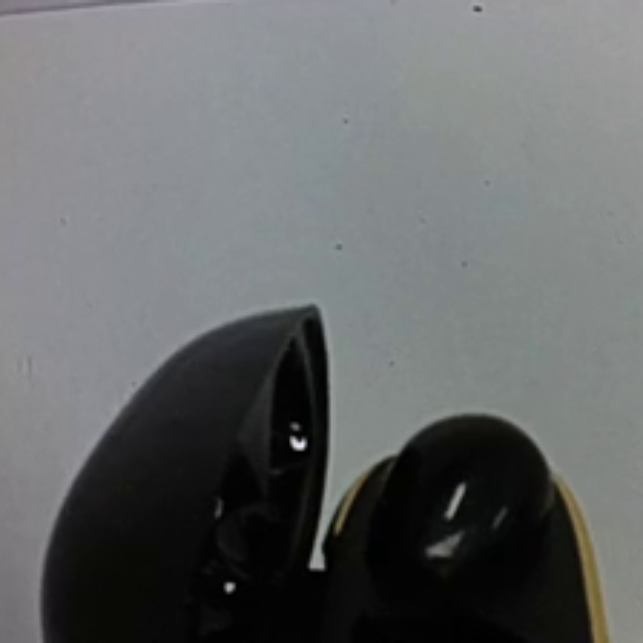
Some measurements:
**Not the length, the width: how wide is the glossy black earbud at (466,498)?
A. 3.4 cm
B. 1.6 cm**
B

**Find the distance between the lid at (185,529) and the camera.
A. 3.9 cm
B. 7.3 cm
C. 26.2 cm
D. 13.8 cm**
B

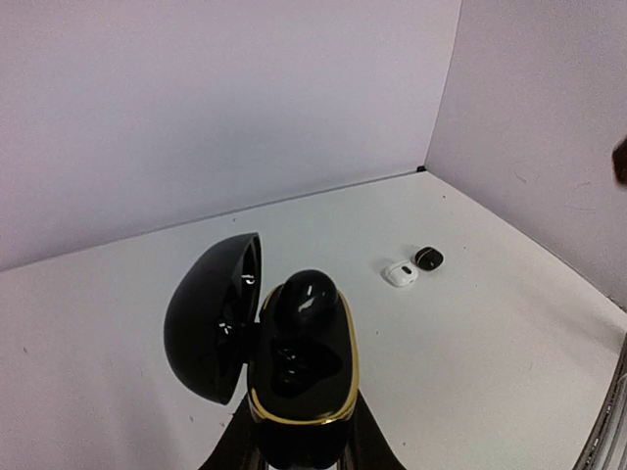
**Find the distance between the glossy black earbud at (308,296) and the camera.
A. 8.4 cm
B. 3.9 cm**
A

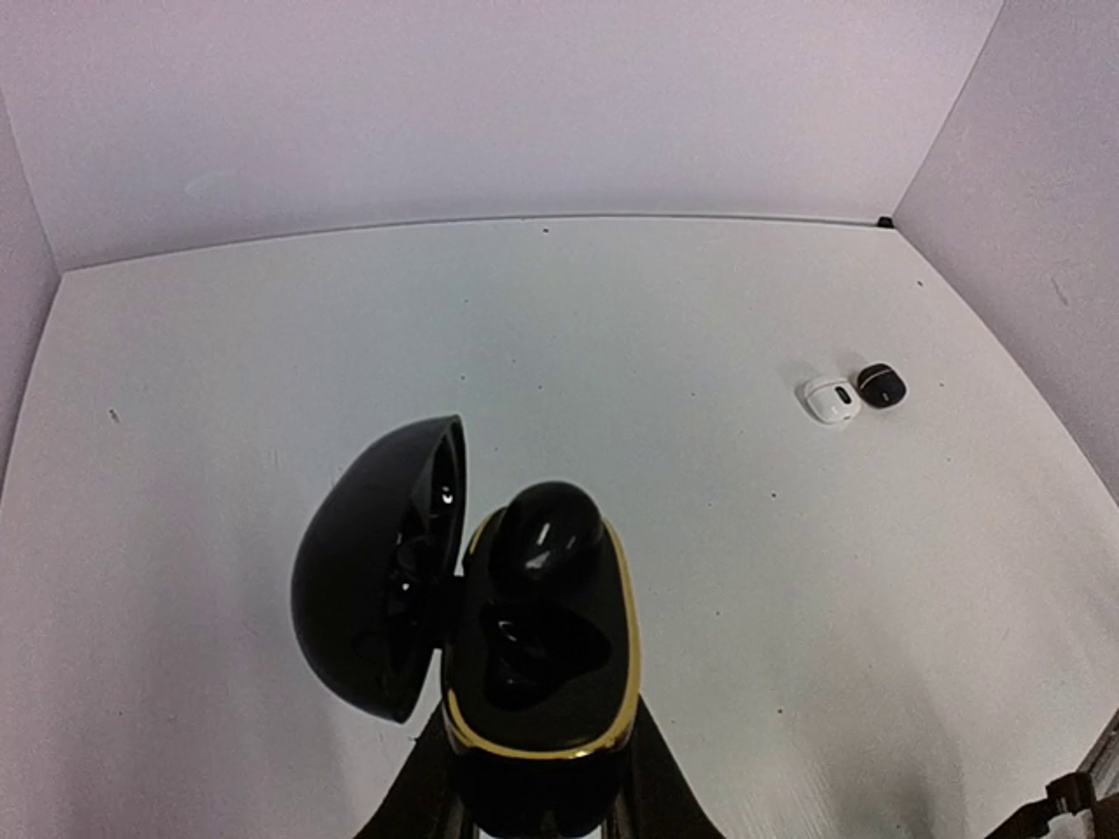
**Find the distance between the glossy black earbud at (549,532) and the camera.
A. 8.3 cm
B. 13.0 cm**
A

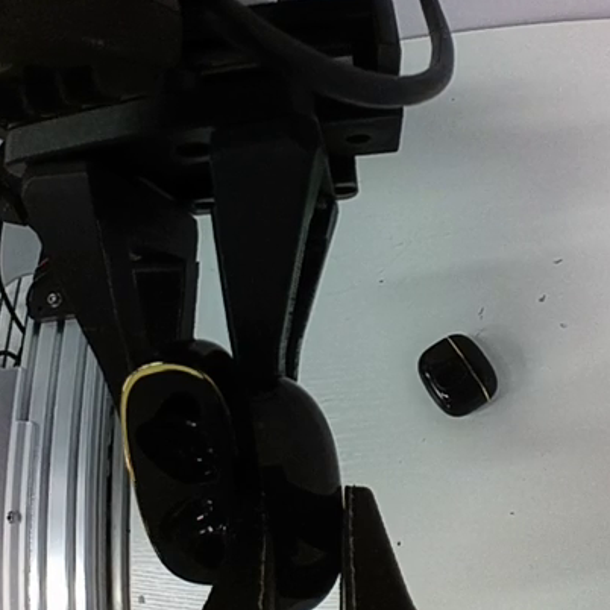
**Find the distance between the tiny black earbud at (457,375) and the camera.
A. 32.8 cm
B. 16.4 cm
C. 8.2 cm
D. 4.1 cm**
A

